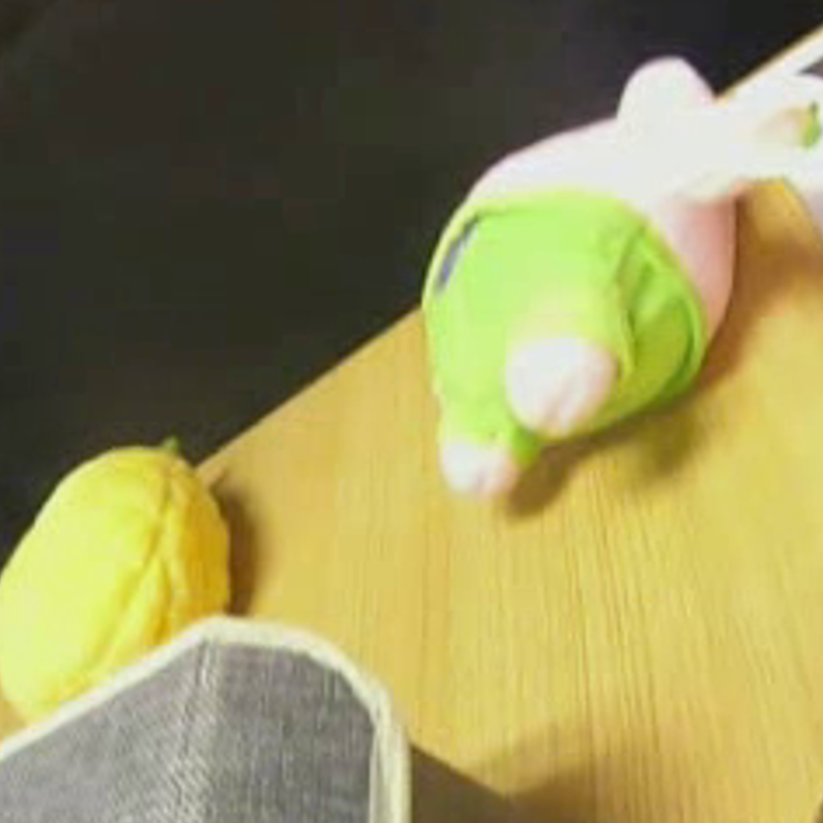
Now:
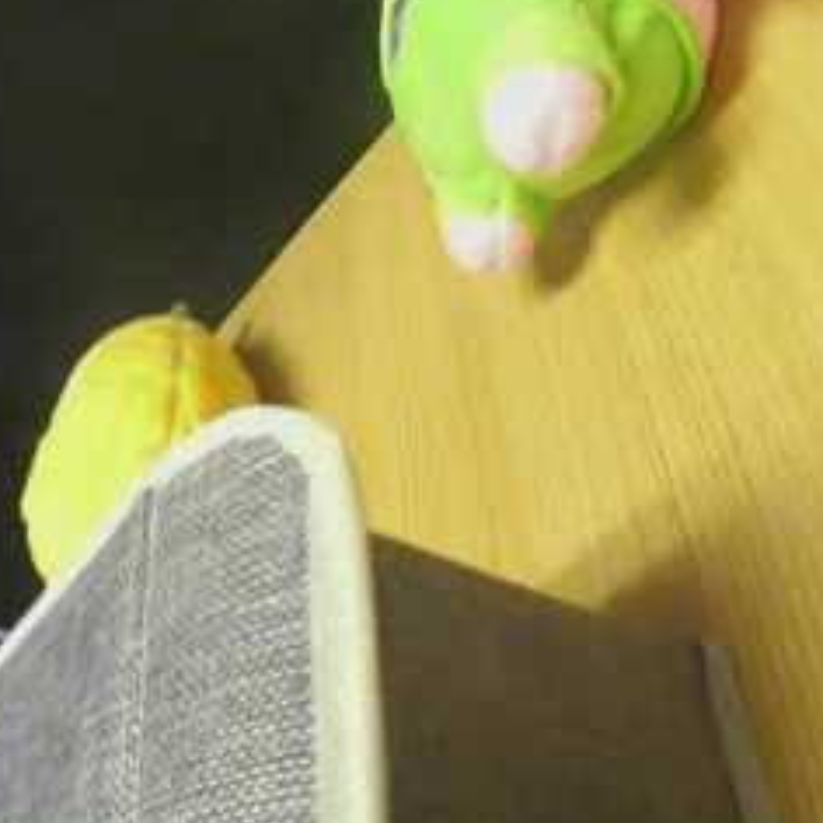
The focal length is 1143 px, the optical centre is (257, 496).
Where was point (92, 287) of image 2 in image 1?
[81, 394]
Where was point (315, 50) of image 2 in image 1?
[355, 234]
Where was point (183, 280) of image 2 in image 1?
[176, 415]
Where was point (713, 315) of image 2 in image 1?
[656, 571]
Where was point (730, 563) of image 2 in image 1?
[623, 781]
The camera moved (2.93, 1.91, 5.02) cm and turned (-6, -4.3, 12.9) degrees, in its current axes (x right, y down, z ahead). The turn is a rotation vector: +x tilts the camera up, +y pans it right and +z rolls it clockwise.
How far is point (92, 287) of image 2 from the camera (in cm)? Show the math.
Match in image 1: (81, 394)
Lens distortion: too large to triangulate
Estimated depth ≈ 88.7 cm
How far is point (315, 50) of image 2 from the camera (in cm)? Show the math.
Match in image 1: (355, 234)
Lens distortion: too large to triangulate
Estimated depth ≈ 69.0 cm
